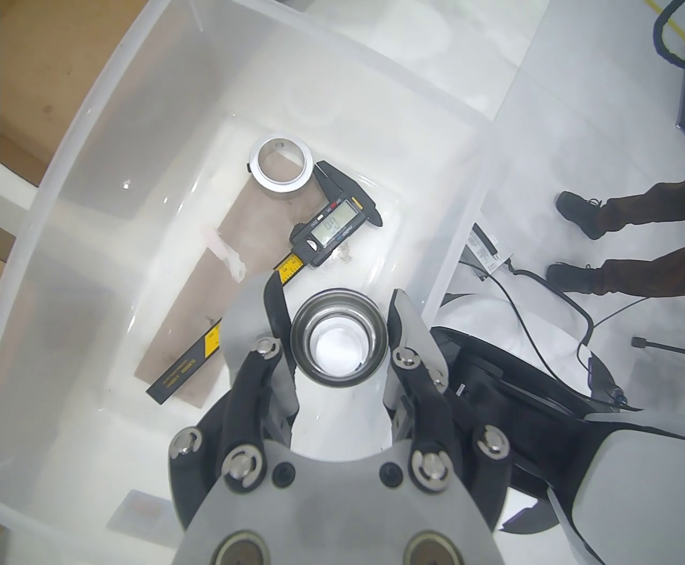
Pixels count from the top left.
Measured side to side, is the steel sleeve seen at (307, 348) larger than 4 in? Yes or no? No
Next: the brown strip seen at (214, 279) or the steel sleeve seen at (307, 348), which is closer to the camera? The steel sleeve
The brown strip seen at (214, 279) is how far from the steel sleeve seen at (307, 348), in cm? 13.3 cm
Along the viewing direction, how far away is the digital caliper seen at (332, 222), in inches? 8.1 in
